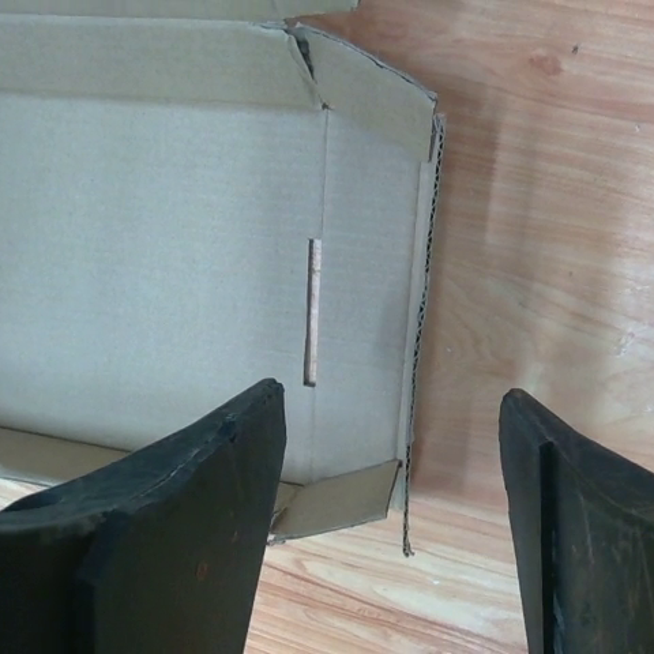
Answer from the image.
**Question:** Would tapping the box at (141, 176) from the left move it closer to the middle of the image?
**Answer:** yes

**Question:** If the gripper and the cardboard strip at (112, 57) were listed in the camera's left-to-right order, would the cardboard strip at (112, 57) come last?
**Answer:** no

